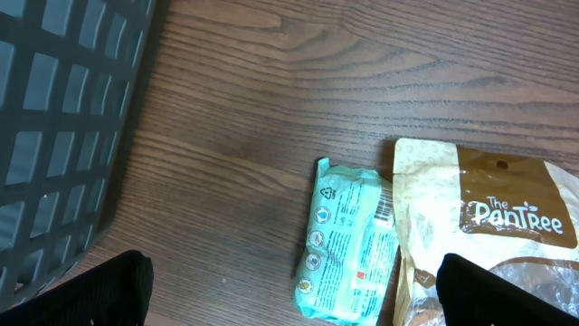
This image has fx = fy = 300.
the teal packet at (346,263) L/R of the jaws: right
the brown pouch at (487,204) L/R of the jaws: right
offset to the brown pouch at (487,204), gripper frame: right: 5.3 inches, down: 1.5 inches, forward: 3.7 inches
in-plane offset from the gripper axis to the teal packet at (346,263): right: 1.7 inches, down: 3.8 inches
